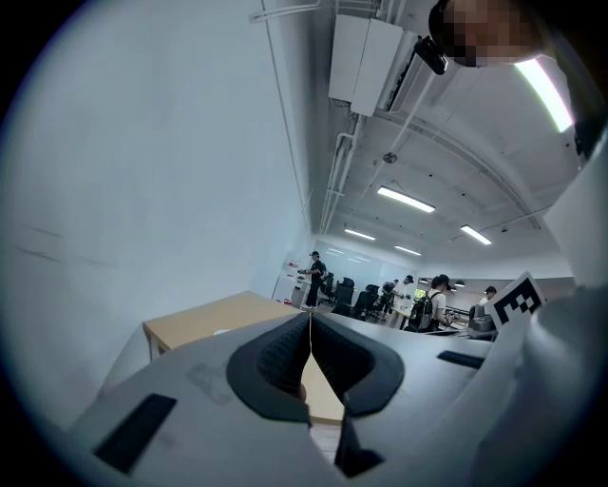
Operator: Which would the camera see as farther away: the surface at (343,204) or the surface at (276,213)?
A) the surface at (276,213) B) the surface at (343,204)
Robot: B)
Operator: camera to the surface at (394,174) distance pls
A) 5.04 m B) 1.39 m C) 0.73 m D) 2.64 m
Robot: D)
Operator: Depth reading at the surface at (344,292)?
A) 1.31 m B) 4.89 m C) 9.45 m D) 2.53 m
Robot: D)
